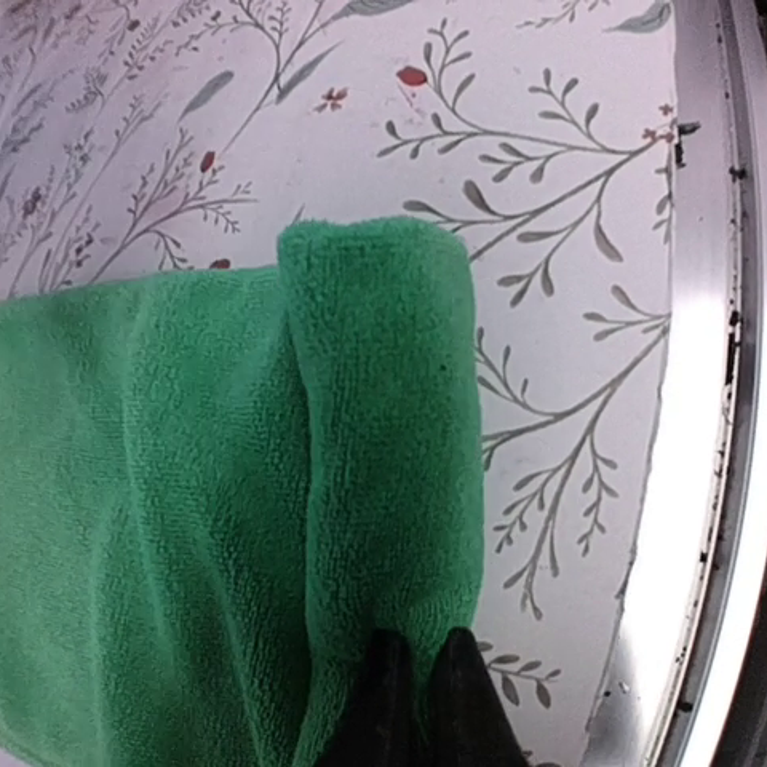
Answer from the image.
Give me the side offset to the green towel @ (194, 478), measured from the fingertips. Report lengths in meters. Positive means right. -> -0.053
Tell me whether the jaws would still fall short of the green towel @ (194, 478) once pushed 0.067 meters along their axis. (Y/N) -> N
